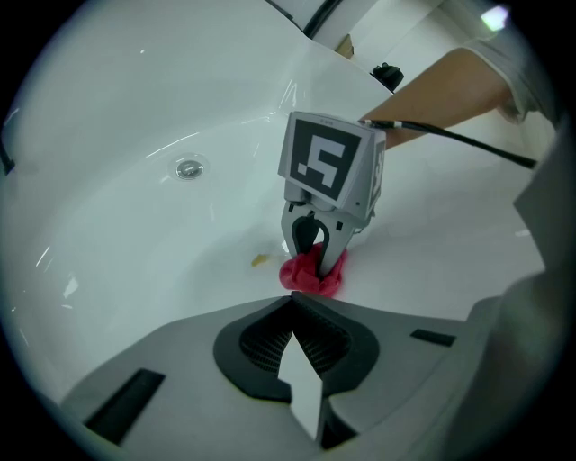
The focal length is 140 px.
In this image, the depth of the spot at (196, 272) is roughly 201 millimeters.
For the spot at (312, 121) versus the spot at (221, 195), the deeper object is the spot at (221, 195).
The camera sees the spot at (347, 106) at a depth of 426 millimeters.
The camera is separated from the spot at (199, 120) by 290 millimeters.
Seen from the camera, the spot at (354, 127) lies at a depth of 69 millimeters.
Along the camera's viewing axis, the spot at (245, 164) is 335 millimeters out.
